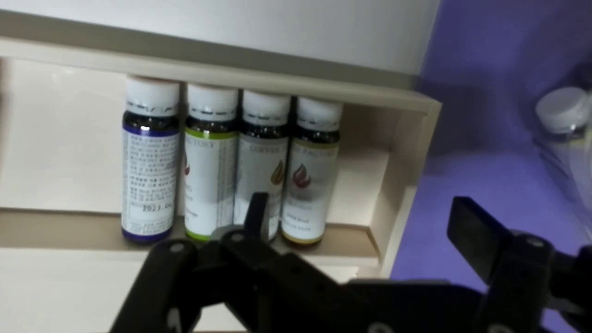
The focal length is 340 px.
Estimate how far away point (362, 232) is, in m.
0.213
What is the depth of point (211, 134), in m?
0.157
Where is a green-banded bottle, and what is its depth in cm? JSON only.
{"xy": [211, 181], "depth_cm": 16.5}
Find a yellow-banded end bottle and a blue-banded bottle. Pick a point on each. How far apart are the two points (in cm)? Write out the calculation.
Yellow-banded end bottle: at (310, 185), depth ≈ 17.4 cm
Blue-banded bottle: at (151, 175), depth ≈ 15.6 cm
Offset across the image ≈ 7.4 cm
Depth offset = 17.4 - 15.6 = 1.8 cm
Total distance = √(offset across the image² + depth offset²) = √(7.4² + 1.8²) = 7.6 cm
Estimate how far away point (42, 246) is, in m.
0.167
